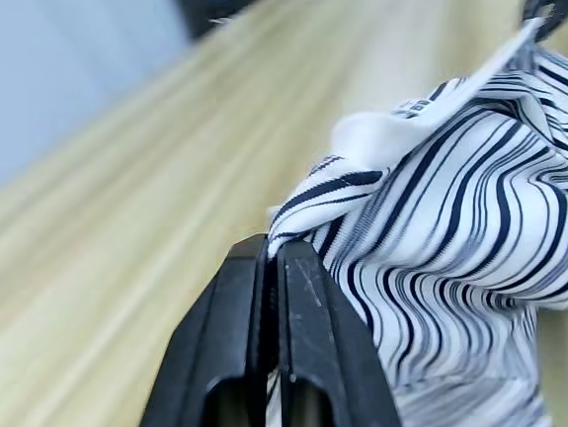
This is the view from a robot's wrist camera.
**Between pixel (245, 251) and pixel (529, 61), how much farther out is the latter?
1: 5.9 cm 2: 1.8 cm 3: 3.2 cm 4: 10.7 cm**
4

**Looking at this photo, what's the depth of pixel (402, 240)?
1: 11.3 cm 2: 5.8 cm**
1

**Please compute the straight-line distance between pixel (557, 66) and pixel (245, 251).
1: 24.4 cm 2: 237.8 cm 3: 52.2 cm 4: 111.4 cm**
1

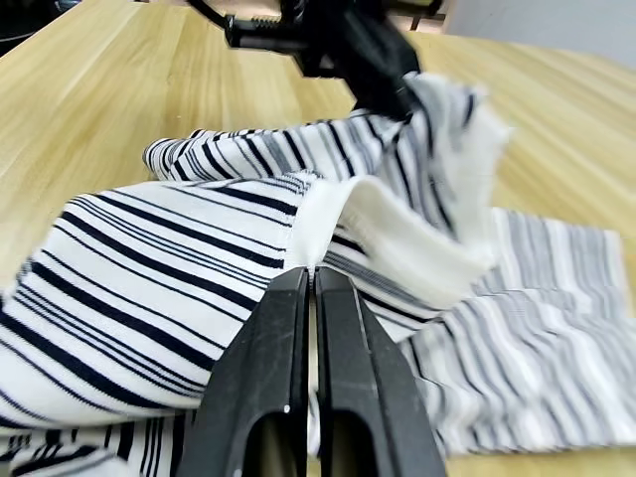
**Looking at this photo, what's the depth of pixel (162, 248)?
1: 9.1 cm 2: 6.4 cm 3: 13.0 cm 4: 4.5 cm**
3

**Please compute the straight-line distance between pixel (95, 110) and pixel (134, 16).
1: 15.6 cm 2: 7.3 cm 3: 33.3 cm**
3

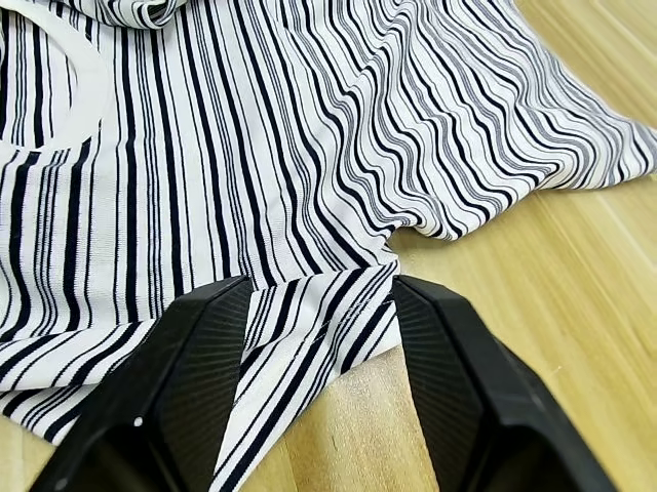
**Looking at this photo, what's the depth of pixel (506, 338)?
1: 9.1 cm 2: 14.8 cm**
2

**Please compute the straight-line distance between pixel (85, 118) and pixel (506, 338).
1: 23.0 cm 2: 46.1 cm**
1

